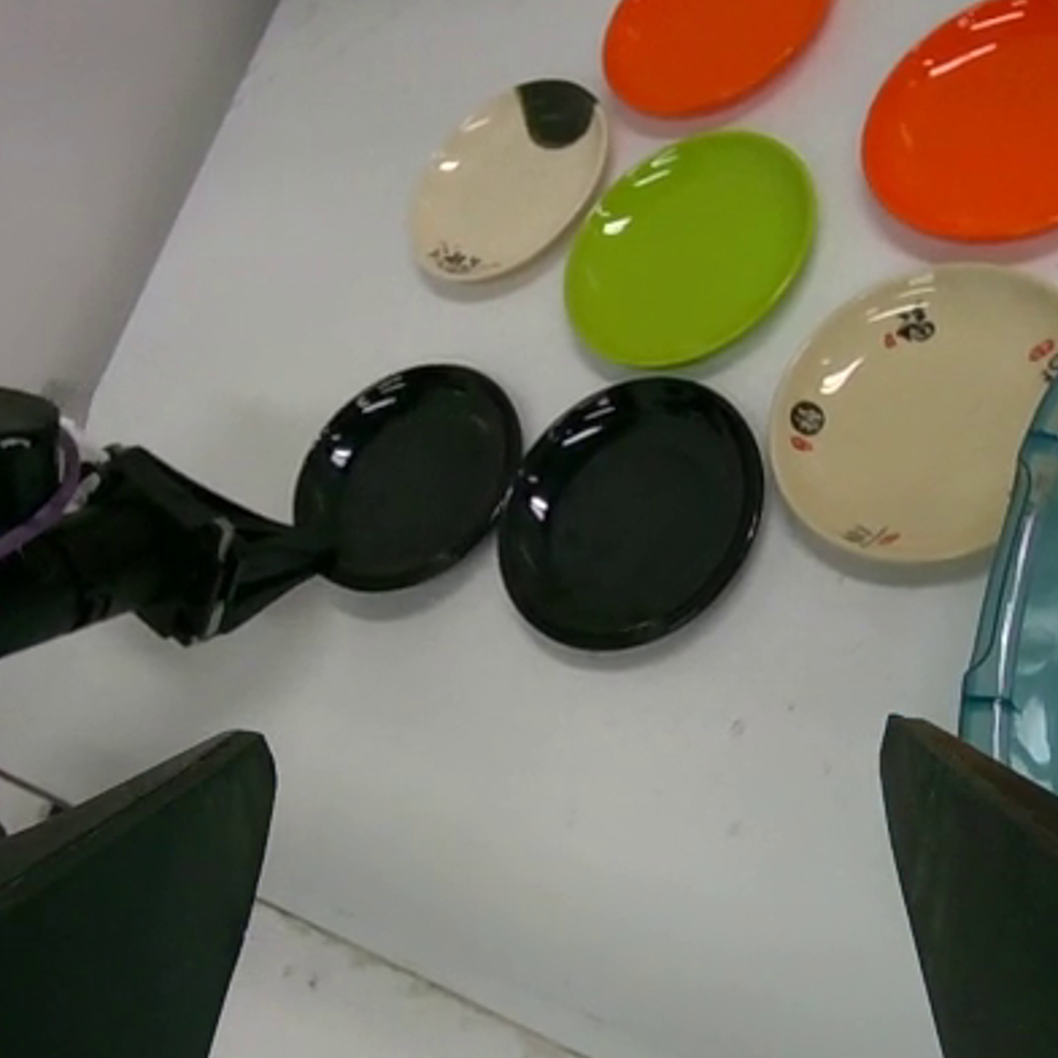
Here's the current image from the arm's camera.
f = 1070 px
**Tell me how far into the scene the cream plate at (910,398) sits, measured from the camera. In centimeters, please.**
50.2 cm

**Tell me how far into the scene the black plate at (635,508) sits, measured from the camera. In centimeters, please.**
55.2 cm

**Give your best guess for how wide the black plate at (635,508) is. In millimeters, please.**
148 mm

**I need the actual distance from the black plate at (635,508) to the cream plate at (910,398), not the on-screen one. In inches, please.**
5.7 in

